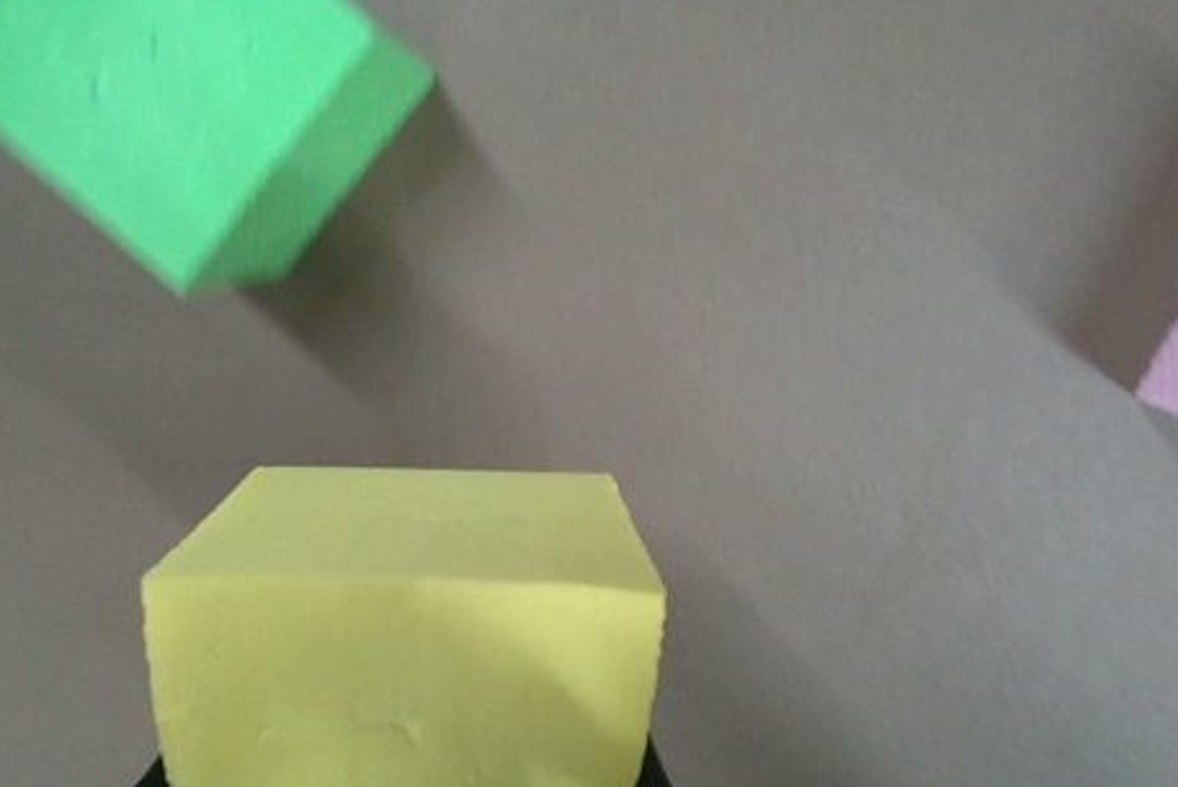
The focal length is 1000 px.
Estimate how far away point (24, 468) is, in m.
0.27
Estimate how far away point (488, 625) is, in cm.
11.9
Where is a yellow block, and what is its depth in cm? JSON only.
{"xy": [405, 659], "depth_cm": 12.0}
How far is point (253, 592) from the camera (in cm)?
11.8
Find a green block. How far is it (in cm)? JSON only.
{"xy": [176, 70], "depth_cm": 18.0}
